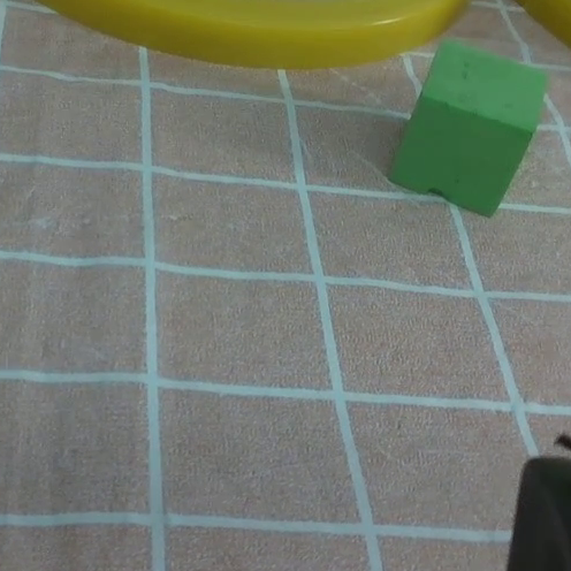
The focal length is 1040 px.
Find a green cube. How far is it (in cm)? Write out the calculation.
Position in the image: (466, 127)
Edges: (442, 197), (499, 57)
Size in the image = sqrt((499 - 442)**2 + (197 - 57)**2) = 151 px
Physical size ~ 4.6 cm
Depth = focal length * physical size / size in the image = 1040 * 4.6 / 151 = 31.7 cm
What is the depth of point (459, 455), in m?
0.255
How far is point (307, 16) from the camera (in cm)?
35.1
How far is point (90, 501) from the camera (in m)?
0.228
